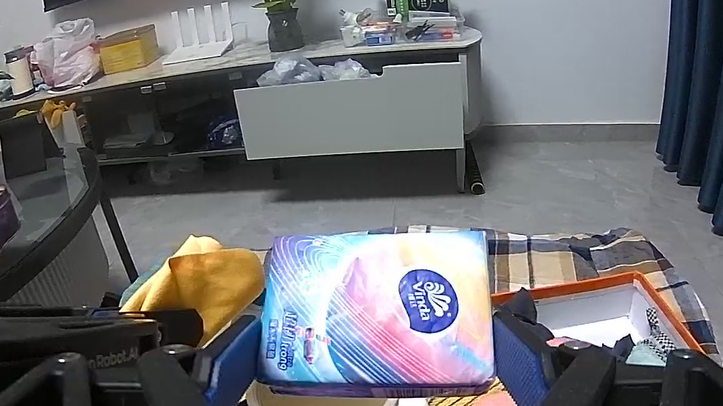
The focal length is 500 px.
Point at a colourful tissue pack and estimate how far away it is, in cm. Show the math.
Position in the image: (376, 311)
Endpoints: (262, 320), (492, 310)
Apparent size = √((492 − 262)² + (320 − 310)²) = 230 px
Actual size ≈ 6.4 cm
Depth = focal length × actual size / apparent size = 500 × 6.4 / 230 = 13.9 cm
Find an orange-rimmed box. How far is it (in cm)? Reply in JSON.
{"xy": [599, 301], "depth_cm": 40.5}
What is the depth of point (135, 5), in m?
1.618
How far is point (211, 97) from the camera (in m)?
1.512
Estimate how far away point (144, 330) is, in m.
0.139
